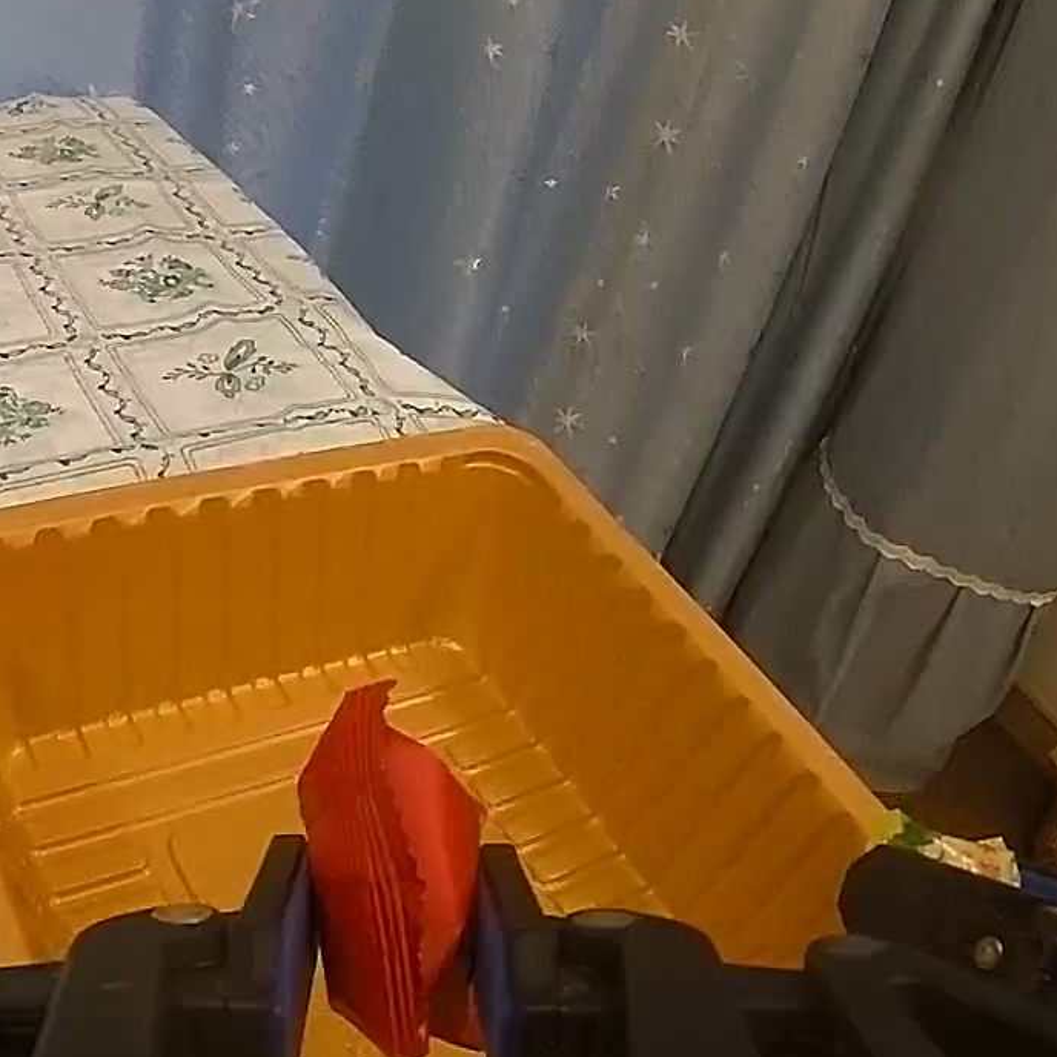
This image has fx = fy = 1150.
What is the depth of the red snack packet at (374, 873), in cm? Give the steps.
True size ≈ 2.0 cm
Edge pixels: (313, 882), (475, 859)
Apparent size = √((475 - 313)² + (882 - 859)²) = 164 px
Distance = focal length · true size / apparent size = 1150 · 2.0 / 164 = 14.0 cm
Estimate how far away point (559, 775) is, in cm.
34.9
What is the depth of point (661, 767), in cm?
31.8
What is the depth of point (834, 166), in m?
1.154
